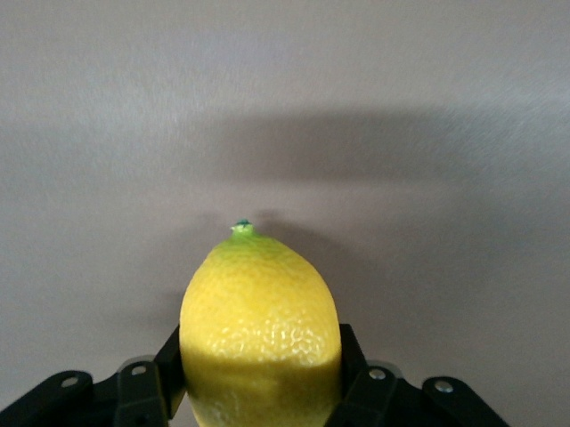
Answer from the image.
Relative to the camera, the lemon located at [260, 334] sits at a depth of 11.2 centimeters.
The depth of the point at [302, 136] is 15.5 centimeters.
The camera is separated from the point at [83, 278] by 16.9 centimeters.
